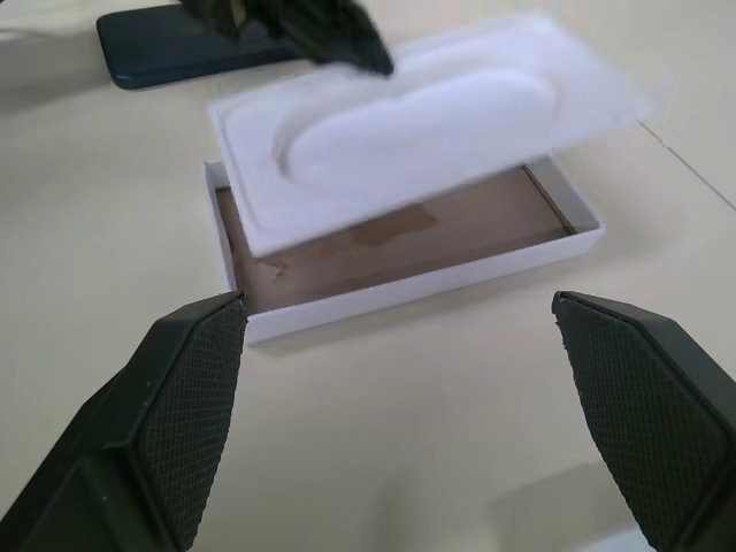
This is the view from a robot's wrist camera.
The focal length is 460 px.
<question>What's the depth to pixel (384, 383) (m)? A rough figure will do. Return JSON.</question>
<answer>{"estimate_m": 0.19}</answer>
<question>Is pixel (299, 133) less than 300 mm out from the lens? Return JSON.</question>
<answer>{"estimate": true}</answer>
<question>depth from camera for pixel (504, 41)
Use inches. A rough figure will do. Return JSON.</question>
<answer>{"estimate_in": 9}</answer>
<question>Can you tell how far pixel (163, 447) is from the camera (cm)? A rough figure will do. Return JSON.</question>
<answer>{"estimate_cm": 6}</answer>
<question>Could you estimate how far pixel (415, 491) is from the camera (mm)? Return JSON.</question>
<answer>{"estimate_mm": 165}</answer>
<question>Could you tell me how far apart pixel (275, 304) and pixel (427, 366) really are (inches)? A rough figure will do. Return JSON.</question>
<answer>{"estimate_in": 3}</answer>
